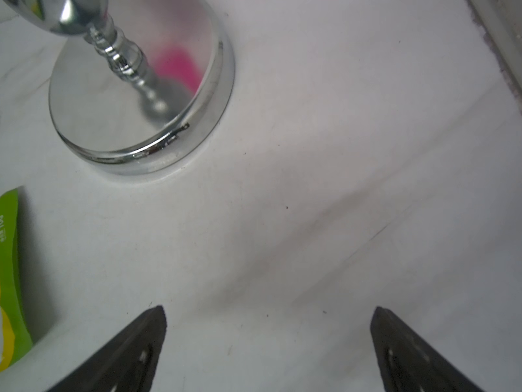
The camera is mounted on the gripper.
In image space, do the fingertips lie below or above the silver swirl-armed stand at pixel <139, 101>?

below

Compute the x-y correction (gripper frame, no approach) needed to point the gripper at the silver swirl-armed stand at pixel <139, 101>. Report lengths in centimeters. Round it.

9 centimeters left, 7 centimeters up

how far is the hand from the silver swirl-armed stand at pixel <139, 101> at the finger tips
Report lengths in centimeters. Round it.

around 16 centimeters

